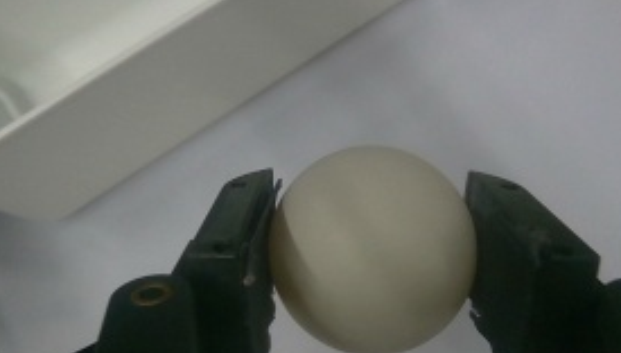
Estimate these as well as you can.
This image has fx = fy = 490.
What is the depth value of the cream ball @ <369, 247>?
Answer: 8.7 cm
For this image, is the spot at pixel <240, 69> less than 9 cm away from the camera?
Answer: no
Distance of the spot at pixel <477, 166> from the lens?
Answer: 25.9 cm
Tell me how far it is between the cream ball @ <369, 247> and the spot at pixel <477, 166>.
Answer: 19.0 cm
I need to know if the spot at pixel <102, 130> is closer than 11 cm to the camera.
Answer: no
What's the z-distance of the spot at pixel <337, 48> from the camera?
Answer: 28.1 cm
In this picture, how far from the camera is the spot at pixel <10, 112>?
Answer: 26.6 cm
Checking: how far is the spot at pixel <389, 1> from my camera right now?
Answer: 26.9 cm
